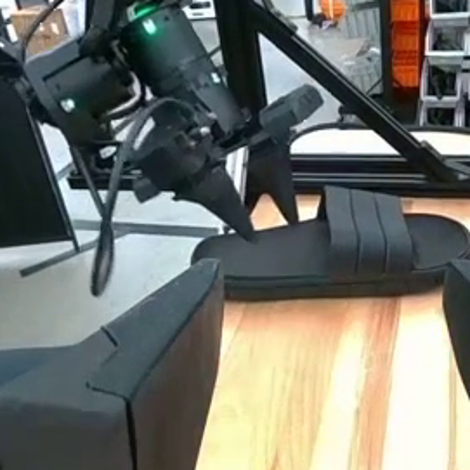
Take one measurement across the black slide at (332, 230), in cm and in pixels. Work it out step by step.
True span ≈ 10.3 cm
Edges: (331, 188), (335, 295)
Apparent span = √((335 − 331)² + (295 − 188)²) = 107 px
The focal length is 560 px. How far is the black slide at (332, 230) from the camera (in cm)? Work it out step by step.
Depth = focal length × true span ÷ apparent span = 560 × 10.3 ÷ 107 = 53.9 cm
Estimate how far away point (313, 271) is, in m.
0.510
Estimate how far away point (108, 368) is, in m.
0.063
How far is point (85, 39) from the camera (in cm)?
42.3
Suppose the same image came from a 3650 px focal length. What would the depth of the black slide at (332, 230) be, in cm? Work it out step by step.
Depth = focal length × true span ÷ apparent span = 3650 × 10.3 ÷ 107 = 351.4 cm
